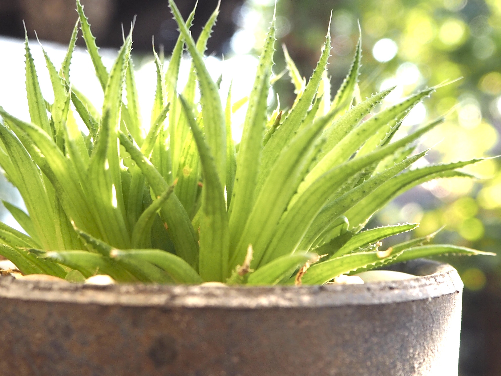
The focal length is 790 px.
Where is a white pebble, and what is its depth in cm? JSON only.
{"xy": [384, 275], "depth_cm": 24.9}
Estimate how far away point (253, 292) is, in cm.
18.3
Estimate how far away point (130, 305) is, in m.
0.180
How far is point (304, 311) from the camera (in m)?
0.183
